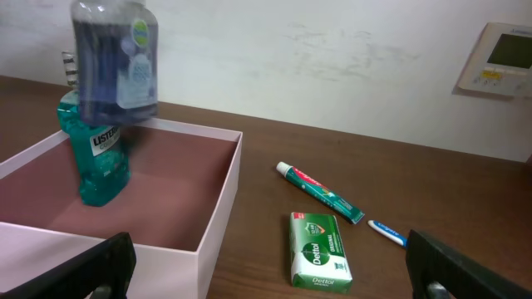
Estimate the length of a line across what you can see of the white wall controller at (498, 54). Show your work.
Physical size ~ 12.7 cm
Edges: (493, 93), (502, 24)
Size in pixels = sqrt((502 - 493)**2 + (93 - 24)**2) = 70 px
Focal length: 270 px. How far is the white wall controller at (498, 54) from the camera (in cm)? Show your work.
Distance from the camera = focal length * physical size / size in pixels = 270 * 12.7 / 70 = 49.0 cm
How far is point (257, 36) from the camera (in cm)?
54.8
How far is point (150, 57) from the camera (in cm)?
25.5
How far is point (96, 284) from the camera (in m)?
0.075
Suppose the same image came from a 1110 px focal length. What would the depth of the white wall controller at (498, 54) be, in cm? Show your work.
Distance from the camera = focal length * physical size / size in pixels = 1110 * 12.7 / 70 = 201.4 cm
